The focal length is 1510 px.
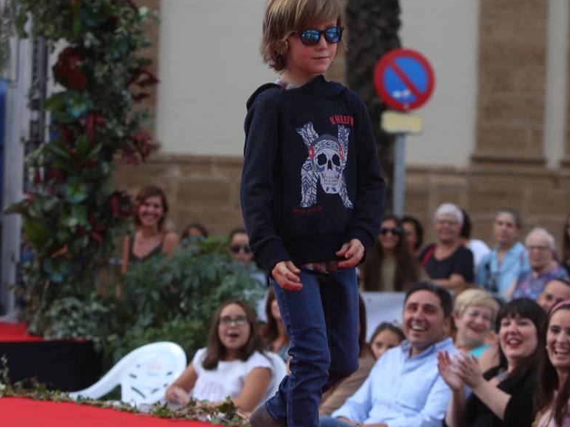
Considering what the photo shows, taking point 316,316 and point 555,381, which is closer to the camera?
point 316,316

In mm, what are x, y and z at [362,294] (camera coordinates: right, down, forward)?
(562, 586, 10944)

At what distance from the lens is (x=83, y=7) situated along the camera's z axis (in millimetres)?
10984

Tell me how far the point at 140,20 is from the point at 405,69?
11.2 ft

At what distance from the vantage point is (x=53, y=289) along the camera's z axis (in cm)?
1110

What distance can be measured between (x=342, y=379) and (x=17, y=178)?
804 cm

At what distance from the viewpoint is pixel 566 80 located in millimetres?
21390

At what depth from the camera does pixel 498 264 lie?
1216cm

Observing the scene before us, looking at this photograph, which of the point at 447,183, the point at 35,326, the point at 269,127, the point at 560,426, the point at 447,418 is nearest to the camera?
the point at 269,127

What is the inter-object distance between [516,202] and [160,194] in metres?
10.2

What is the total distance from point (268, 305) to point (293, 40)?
4.77 meters

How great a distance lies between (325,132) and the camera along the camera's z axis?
15.8 ft

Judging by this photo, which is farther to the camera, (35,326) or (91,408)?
(35,326)

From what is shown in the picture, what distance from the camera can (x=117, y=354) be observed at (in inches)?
417

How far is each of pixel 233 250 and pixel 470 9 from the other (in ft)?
31.2

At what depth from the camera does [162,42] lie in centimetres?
2004

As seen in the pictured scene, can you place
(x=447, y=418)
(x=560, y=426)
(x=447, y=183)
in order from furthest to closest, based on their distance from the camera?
(x=447, y=183), (x=447, y=418), (x=560, y=426)

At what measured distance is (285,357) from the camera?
29.7ft

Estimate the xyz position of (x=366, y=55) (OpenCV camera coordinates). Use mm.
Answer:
(912, -1781, 16904)

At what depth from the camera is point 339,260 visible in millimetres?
4846

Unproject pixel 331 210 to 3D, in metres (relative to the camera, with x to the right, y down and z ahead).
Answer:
(0.15, -0.01, 4.81)

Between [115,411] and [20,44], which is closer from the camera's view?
[115,411]

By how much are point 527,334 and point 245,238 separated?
5.53 m
